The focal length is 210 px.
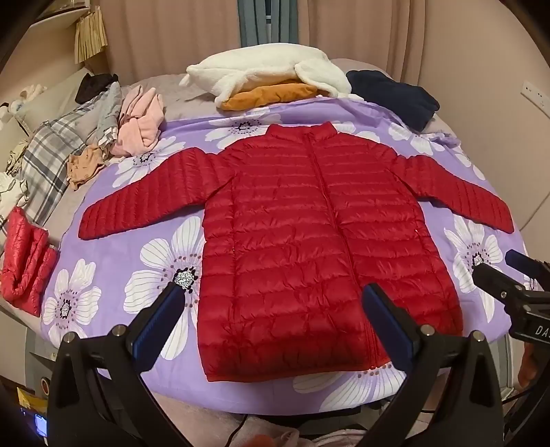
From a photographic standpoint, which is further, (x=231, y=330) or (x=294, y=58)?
(x=294, y=58)

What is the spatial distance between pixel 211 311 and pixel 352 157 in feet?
1.470

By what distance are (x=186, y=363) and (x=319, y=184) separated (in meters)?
0.398

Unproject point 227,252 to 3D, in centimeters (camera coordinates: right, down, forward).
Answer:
(-7.2, 4.3, 31.2)

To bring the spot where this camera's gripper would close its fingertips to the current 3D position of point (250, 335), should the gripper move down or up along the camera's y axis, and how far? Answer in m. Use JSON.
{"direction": "down", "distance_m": 0.102}

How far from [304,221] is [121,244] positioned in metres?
0.348

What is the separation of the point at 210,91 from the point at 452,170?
2.677 feet

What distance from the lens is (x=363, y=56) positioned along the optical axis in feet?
3.418

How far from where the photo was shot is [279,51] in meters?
0.560

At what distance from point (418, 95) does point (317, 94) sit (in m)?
0.407

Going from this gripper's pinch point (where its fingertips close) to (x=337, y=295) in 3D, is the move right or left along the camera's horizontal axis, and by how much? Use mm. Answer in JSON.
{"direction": "right", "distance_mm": 80}

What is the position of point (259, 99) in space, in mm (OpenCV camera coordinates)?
(-50, -387, 569)

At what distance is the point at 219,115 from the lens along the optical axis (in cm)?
57.7

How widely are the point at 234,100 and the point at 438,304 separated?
698mm

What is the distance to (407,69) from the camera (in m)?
1.066

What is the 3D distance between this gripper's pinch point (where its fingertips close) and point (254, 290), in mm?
153

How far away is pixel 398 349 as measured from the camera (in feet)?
0.211

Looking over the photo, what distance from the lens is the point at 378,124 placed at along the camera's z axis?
62.3 centimetres

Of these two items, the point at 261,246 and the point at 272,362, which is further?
the point at 261,246

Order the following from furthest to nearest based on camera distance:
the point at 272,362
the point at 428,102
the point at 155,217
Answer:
1. the point at 428,102
2. the point at 155,217
3. the point at 272,362

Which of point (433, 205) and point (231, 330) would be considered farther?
point (433, 205)

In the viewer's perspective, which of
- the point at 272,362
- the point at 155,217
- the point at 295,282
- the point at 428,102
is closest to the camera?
the point at 272,362

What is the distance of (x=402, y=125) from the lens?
607 millimetres

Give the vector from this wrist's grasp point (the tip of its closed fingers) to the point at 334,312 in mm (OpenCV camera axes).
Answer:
(74, 74, 109)

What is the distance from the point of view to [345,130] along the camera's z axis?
60.9 cm

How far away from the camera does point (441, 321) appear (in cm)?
22.1

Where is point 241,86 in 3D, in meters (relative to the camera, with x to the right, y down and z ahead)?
(-0.104, -0.418, 0.536)
